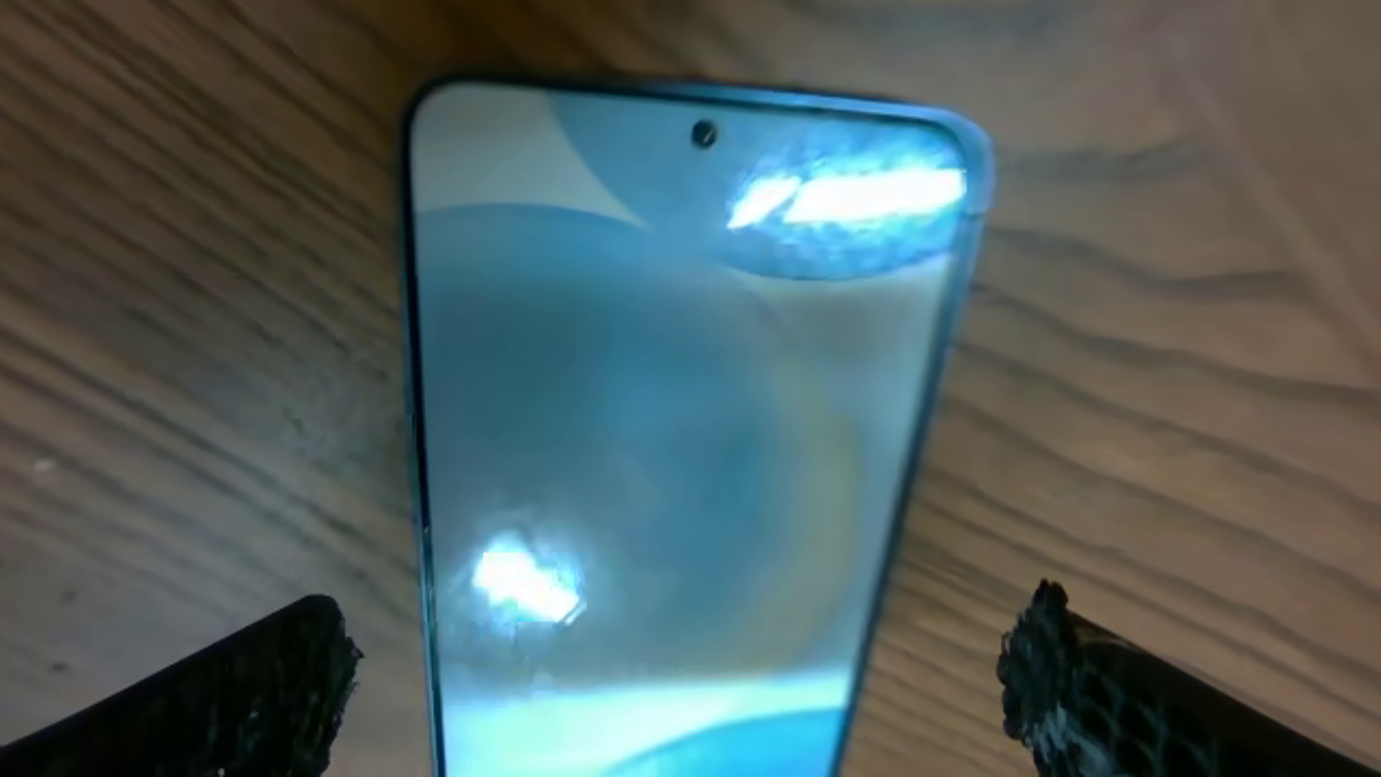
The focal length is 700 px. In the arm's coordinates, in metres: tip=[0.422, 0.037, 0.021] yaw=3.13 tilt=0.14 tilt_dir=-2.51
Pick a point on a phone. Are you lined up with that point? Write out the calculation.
Phone: pixel (680, 411)
Going straight down, the gripper lands at: (671, 542)
Gap right in the picture ~ 0.002 m
Gap up in the picture ~ 0.023 m
Picture right, in the arm's axes = (cos(yaw), sin(yaw)) = (cos(3.13), sin(3.13)) = (-1.000, 0.012)
Picture up, in the arm's axes = (-sin(yaw), cos(yaw)) = (-0.012, -1.000)
Move = gap right * picture right + gap up * picture up = 0.002 * (-1.000, 0.012) + 0.023 * (-0.012, -1.000) = (-0.002, -0.023) m
Goal = tip + move = (0.422, 0.037) + (-0.002, -0.023) = (0.420, 0.014) m
Length of the move = sqrt((-0.002)**2 + (-0.023)**2) = 0.023 m
Lined up (within 0.02 m)? 0.023 >= 0.02, so no
